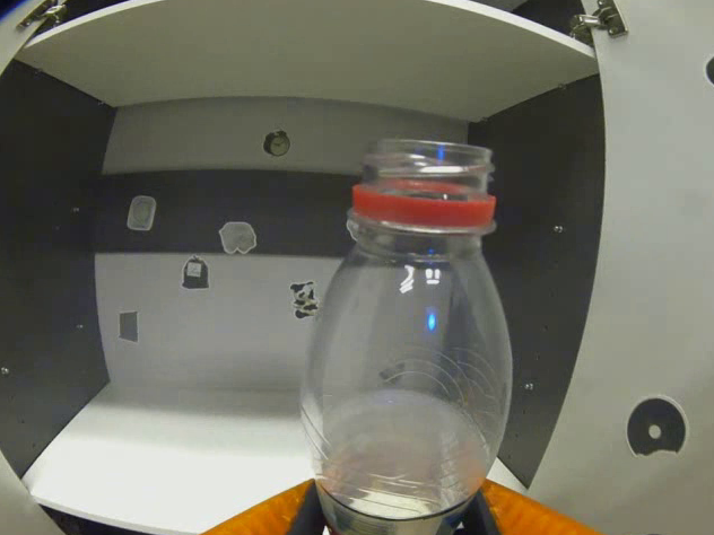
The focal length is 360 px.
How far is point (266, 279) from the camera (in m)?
0.426
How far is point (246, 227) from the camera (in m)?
0.403
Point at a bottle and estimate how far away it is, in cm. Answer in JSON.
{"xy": [408, 369], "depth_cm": 7.5}
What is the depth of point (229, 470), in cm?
29.3
